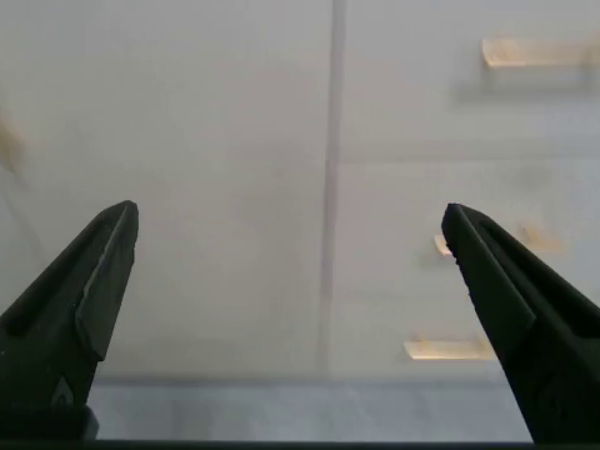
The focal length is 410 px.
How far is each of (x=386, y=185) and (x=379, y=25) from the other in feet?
0.625

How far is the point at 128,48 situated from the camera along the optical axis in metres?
0.396

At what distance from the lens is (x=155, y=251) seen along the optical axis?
58.8 cm

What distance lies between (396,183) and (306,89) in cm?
16.6

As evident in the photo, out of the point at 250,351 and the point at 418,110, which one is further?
the point at 250,351

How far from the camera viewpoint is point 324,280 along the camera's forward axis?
63.5 cm

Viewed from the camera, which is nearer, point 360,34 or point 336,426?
point 360,34

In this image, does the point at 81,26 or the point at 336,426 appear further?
the point at 336,426

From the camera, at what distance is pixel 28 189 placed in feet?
1.647

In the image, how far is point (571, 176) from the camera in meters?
0.518

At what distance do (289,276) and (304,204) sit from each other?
0.466ft

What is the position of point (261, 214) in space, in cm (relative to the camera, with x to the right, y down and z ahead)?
(-5.2, -1.4, 54.9)

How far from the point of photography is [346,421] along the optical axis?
0.745 m

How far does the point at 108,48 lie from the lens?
394 mm

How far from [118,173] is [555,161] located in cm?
52.3

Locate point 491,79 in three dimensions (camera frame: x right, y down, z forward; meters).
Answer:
(0.194, -0.148, 0.434)

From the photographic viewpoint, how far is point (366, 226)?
563 millimetres

